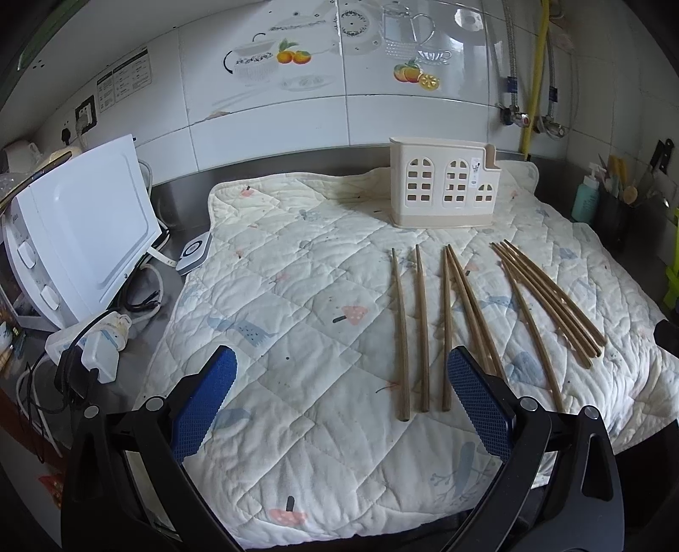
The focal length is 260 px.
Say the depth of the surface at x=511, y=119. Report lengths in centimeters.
Its depth is about 42.7 centimeters.
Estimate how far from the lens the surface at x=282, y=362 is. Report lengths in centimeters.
I'd estimate 22.8 centimeters.
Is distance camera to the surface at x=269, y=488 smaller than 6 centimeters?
no
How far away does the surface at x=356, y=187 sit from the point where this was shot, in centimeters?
The surface at x=356, y=187 sits about 49.6 centimeters away.
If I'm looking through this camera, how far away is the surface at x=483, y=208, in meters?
0.398 meters from the camera.
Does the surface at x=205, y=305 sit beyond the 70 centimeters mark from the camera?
no
